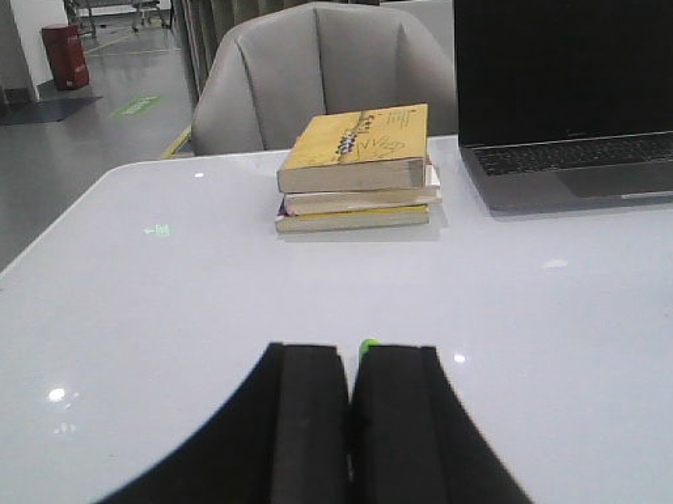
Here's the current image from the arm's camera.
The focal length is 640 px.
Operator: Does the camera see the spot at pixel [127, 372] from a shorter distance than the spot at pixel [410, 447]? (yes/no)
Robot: No
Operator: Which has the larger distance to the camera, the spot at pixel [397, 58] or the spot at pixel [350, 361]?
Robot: spot at pixel [397, 58]
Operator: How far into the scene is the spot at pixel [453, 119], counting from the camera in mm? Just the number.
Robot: 1097
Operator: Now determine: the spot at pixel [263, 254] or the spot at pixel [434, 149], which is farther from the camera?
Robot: spot at pixel [434, 149]
